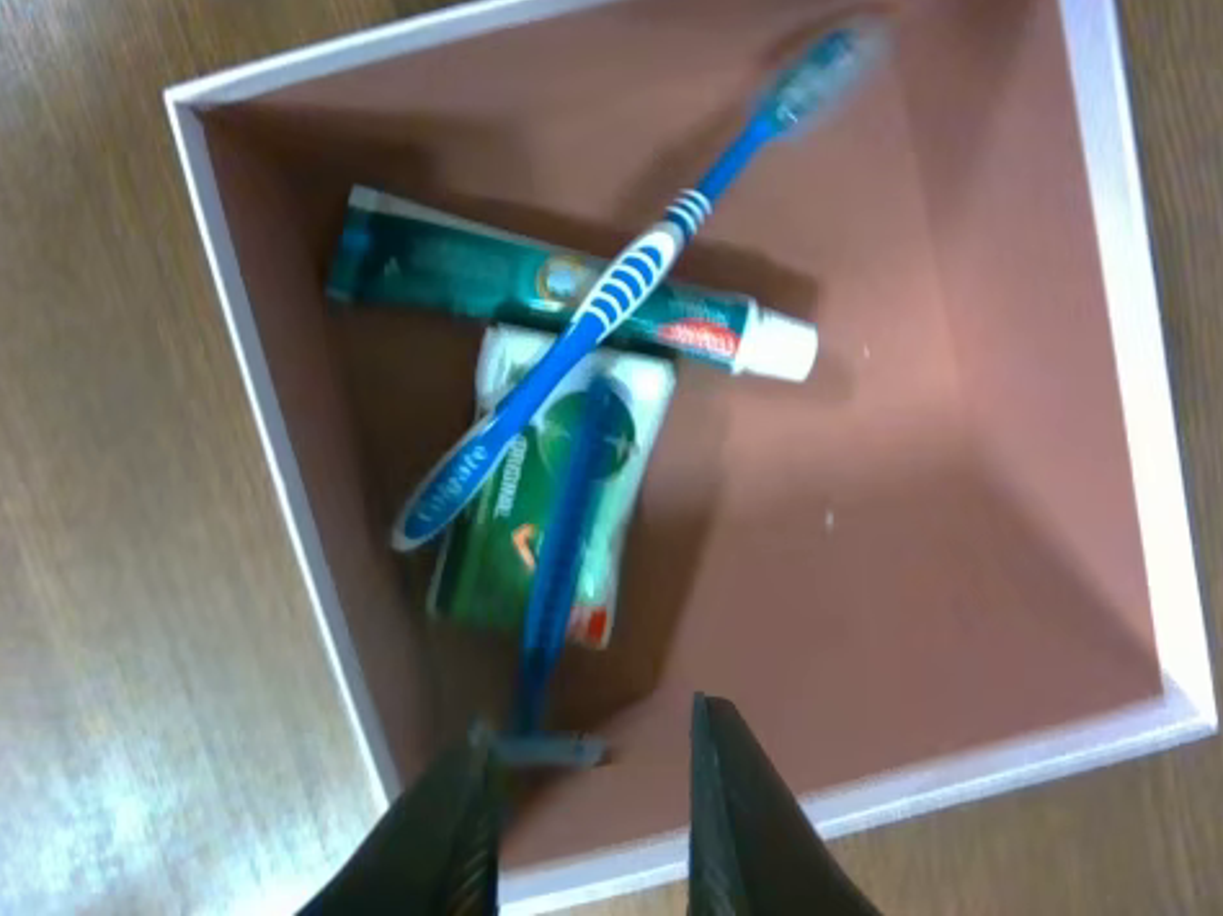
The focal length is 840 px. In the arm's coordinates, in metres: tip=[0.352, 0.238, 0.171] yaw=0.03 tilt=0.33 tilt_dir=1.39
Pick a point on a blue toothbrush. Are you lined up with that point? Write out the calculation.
Blue toothbrush: pixel (832, 68)
Where the gripper would land: (528, 513)
Error right in the image ≈ 0.095 m
Error up in the image ≈ 0.135 m
Image right, in the arm's axes = (cos(yaw), sin(yaw)) = (cos(0.03), sin(0.03)) = (1.000, 0.030)
Image up, in the arm's axes = (-sin(yaw), cos(yaw)) = (-0.030, 1.000)
Move = error right * image right + error up * image up = 0.095 * (1.000, 0.030) + 0.135 * (-0.030, 1.000) = (0.091, 0.138) m
Goal = tip + move = (0.352, 0.238) + (0.091, 0.138) = (0.443, 0.376) m
Distance to move = sqrt(0.091^2 + 0.138^2) = 0.165 m
Lined up (within 0.02 m)? 0.165 >= 0.02, so no
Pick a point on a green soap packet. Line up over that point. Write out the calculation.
Green soap packet: pixel (494, 540)
Where the gripper would land: (528, 513)
Error right in the image ≈ -0.010 m
Error up in the image ≈ -0.008 m
Image right, in the arm's axes = (cos(yaw), sin(yaw)) = (cos(0.03), sin(0.03)) = (1.000, 0.030)
Image up, in the arm's axes = (-sin(yaw), cos(yaw)) = (-0.030, 1.000)
Move = error right * image right + error up * image up = -0.010 * (1.000, 0.030) + (-0.008) * (-0.030, 1.000) = (-0.010, -0.008) m
Goal = tip + move = (0.352, 0.238) + (-0.010, -0.008) = (0.342, 0.230) m
Distance to move = sqrt((-0.010)^2 + (-0.008)^2) = 0.013 m
Lined up before the move (within 0.02 m)? 0.013 < 0.02, so yes
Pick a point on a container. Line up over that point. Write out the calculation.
Container: pixel (912, 579)
Where the gripper would land: (528, 513)
Error right in the image ≈ 0.129 m
Error up in the image ≈ -0.029 m
Image right, in the arm's axes = (cos(yaw), sin(yaw)) = (cos(0.03), sin(0.03)) = (1.000, 0.030)
Image up, in the arm's axes = (-sin(yaw), cos(yaw)) = (-0.030, 1.000)
Move = error right * image right + error up * image up = 0.129 * (1.000, 0.030) + (-0.029) * (-0.030, 1.000) = (0.130, -0.025) m
Goal = tip + move = (0.352, 0.238) + (0.130, -0.025) = (0.482, 0.213) m
Distance to move = sqrt(0.130^2 + (-0.025)^2) = 0.132 m
Lined up before the move (within 0.02 m)? 0.132 >= 0.02, so no
